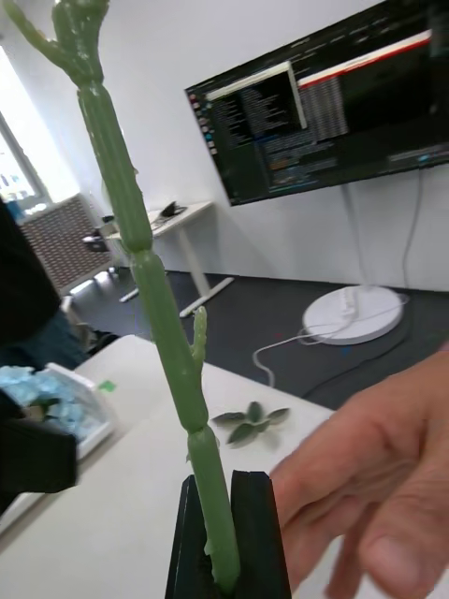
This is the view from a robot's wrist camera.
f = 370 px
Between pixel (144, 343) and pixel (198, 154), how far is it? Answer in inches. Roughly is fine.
74 inches
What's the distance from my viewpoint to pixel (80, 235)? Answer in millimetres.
4360 millimetres
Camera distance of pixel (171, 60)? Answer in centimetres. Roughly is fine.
225 centimetres
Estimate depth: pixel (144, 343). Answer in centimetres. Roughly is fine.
112 centimetres
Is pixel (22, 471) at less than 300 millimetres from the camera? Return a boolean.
True
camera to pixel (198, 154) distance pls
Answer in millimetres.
2594 millimetres
